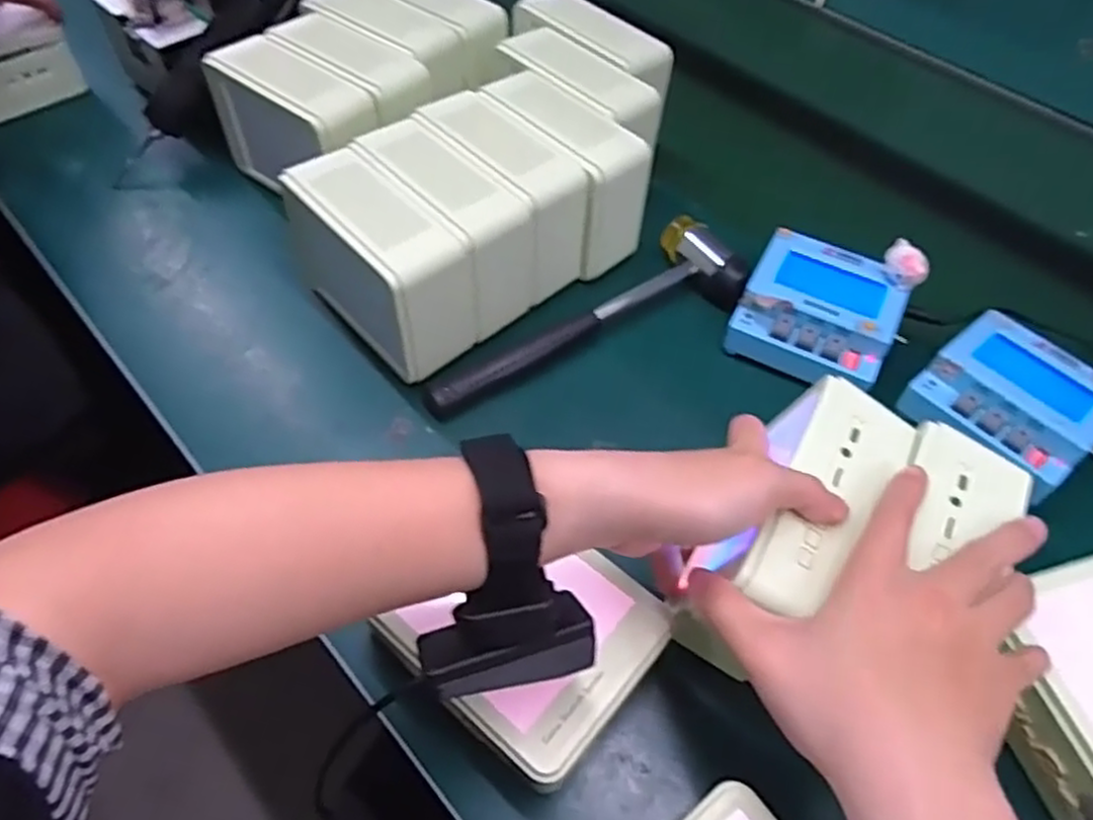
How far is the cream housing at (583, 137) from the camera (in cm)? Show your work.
Edges: (526, 70), (627, 257)
Real span ≈ 16.5 cm
Apparent span = √((627 − 526)² + (257 − 70)²) = 213 px
Focal length ≈ 730 px
Depth = focal length × real span ÷ apparent span = 730 × 16.5 ÷ 213 = 56.5 cm
